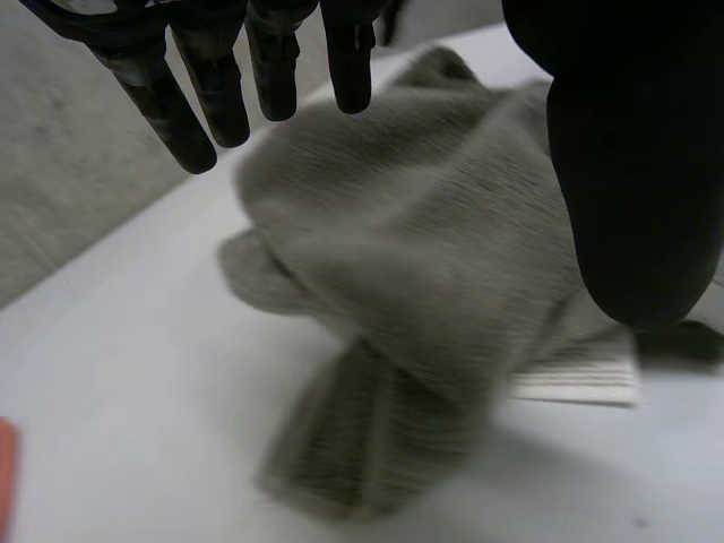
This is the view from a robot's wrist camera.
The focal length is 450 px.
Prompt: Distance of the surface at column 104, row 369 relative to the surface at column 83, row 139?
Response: Around 15.4 inches

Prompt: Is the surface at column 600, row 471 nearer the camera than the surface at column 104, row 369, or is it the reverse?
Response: The surface at column 600, row 471

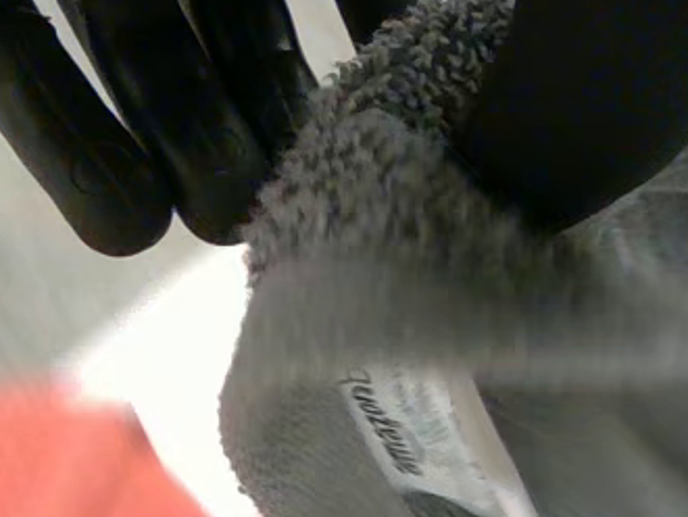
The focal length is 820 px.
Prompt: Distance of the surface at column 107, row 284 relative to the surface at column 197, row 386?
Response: Around 5.2 inches

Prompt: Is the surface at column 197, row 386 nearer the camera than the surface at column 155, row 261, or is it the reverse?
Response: The surface at column 197, row 386

